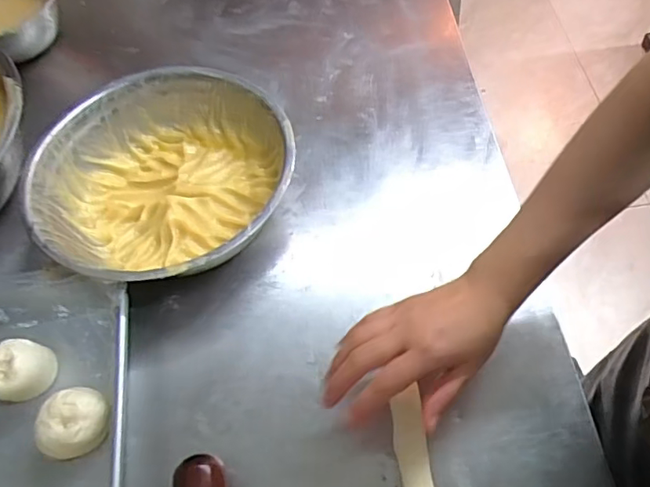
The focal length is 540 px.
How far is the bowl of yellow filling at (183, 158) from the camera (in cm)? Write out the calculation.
Edges: (26, 173), (293, 173)
Real span ≈ 27.6 cm
Span in pixels = 293 − 26 = 267 px
Depth = focal length × real span ÷ span in pixels = 540 × 27.6 ÷ 267 = 55.8 cm
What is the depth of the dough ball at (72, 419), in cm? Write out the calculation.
Edges: (34, 423), (108, 423)
Real span ≈ 6.2 cm
Span in pixels = 108 − 34 = 74 px
Depth = focal length × real span ÷ span in pixels = 540 × 6.2 ÷ 74 = 45.2 cm
